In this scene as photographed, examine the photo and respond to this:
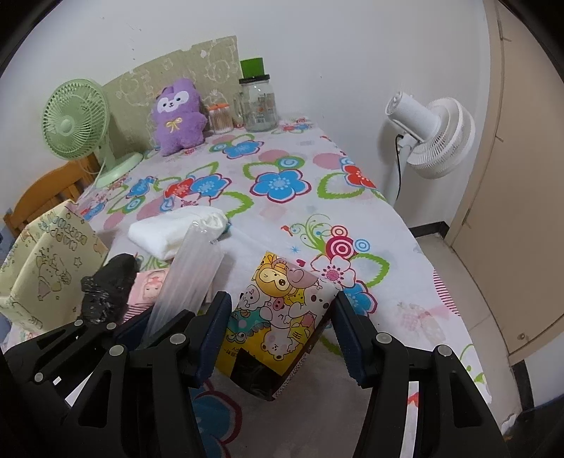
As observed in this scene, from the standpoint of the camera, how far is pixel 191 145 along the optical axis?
46.4 cm

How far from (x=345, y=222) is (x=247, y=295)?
0.477 feet

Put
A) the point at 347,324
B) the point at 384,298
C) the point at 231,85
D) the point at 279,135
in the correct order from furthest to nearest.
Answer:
the point at 231,85 > the point at 279,135 > the point at 384,298 > the point at 347,324

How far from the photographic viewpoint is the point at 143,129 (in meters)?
0.52

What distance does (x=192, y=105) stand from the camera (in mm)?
436

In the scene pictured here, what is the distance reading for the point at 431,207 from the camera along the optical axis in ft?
3.11

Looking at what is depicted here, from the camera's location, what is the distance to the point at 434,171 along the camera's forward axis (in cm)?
47.5

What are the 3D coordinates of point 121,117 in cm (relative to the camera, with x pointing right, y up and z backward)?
(-50.2, 39.1, -46.1)

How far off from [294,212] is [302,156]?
0.496ft

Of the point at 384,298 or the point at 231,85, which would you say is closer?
the point at 384,298

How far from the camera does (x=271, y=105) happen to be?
43.8 centimetres

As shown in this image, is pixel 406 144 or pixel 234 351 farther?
pixel 406 144

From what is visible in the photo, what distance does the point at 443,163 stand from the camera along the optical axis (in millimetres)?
433

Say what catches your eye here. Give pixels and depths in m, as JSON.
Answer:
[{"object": "cartoon-printed tissue pack", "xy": [282, 310], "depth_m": 0.110}, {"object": "flowered table", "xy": [282, 218], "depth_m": 0.238}]

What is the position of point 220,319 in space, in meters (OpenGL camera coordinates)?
(-0.029, -0.038, -0.099)

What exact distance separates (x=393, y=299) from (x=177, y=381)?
0.16m

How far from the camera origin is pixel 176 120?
42.5 cm

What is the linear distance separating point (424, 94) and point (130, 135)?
1028 mm
